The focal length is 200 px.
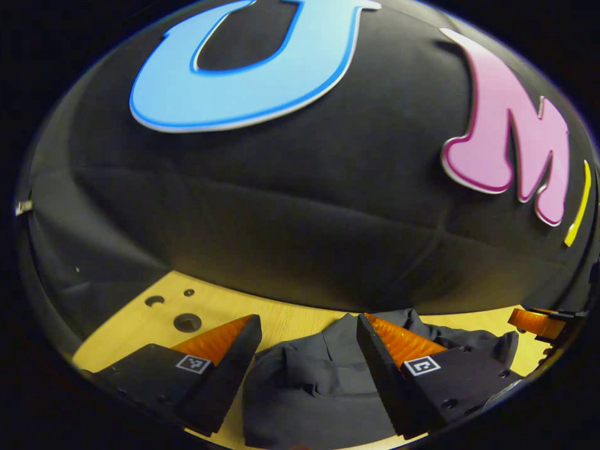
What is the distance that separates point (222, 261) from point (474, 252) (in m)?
0.396

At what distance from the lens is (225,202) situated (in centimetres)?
23.1

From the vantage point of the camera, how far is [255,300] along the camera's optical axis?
37.3cm

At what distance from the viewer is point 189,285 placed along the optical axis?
379 mm

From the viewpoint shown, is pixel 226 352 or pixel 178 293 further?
pixel 178 293

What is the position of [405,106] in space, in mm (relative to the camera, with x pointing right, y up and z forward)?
(95, 126, 135)

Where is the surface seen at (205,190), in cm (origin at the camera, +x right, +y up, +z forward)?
(-11.8, 4.8, 22.6)

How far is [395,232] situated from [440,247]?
0.258 feet

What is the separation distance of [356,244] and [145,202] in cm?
33.2

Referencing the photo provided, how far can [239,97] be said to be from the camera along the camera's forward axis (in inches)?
6.15

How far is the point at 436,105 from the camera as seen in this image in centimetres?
12.4

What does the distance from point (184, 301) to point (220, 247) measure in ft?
0.616

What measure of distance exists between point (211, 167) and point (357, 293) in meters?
0.297

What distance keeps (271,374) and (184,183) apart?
1.041ft

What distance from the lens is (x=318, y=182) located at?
19.7 cm

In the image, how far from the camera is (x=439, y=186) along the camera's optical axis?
0.172 meters

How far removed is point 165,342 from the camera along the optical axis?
0.727 ft

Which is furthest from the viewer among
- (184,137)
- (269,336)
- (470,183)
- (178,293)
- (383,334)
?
(178,293)

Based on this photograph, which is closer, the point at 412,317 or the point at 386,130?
the point at 386,130

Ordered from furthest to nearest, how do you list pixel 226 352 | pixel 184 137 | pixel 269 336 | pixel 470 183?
1. pixel 269 336
2. pixel 184 137
3. pixel 470 183
4. pixel 226 352

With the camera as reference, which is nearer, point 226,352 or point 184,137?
point 226,352

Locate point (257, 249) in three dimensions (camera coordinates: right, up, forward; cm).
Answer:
(-6.0, -3.8, 27.1)

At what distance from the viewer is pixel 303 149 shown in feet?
0.591
